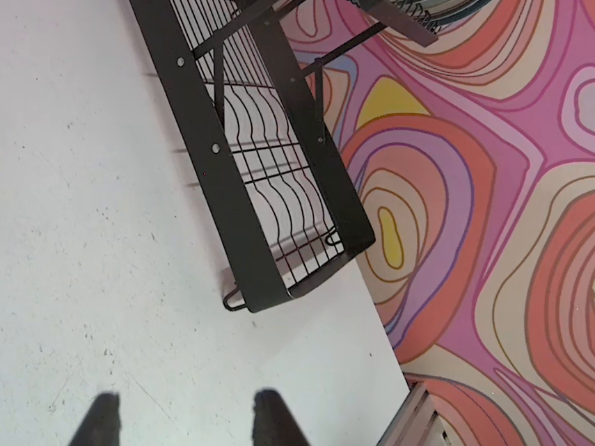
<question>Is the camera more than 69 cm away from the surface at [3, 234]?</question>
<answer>no</answer>
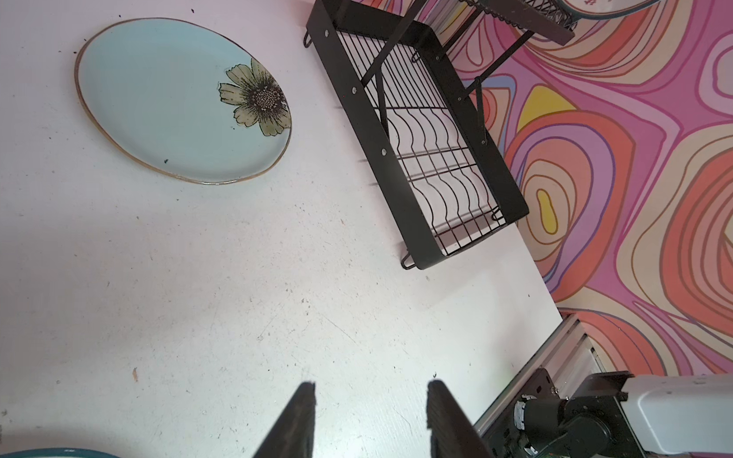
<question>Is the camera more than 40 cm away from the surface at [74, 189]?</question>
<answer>no</answer>
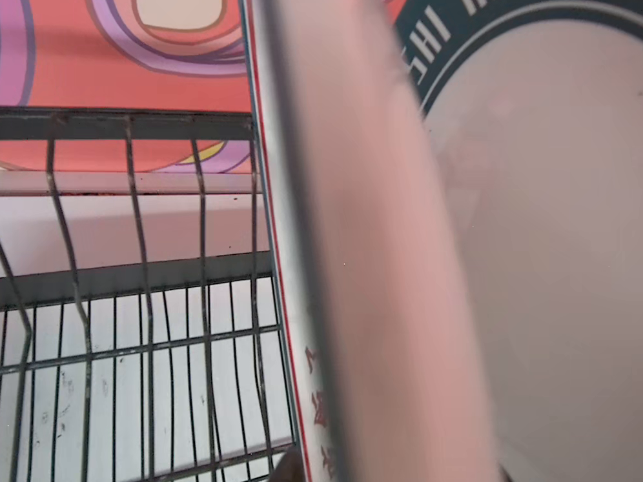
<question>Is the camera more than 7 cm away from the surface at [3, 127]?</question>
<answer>yes</answer>
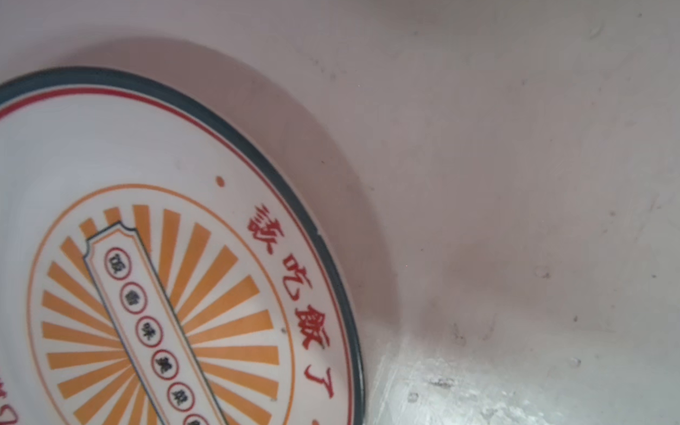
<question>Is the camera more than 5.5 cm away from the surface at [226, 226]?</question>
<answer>yes</answer>
